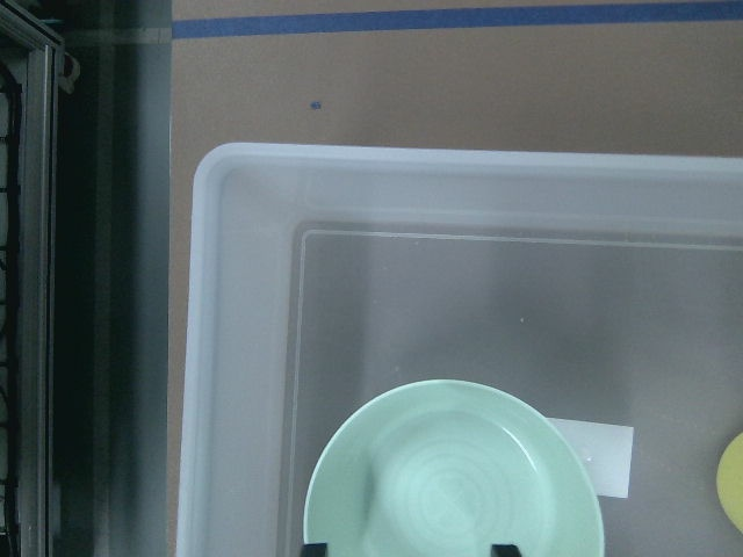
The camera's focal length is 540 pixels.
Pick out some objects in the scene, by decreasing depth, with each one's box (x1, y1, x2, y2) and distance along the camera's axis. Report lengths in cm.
clear plastic bin: [178, 144, 743, 557]; 27.8 cm
light green plate: [304, 379, 604, 557]; 26.4 cm
white paper piece: [550, 418, 634, 498]; 26.4 cm
yellow round object: [716, 433, 743, 533]; 25.6 cm

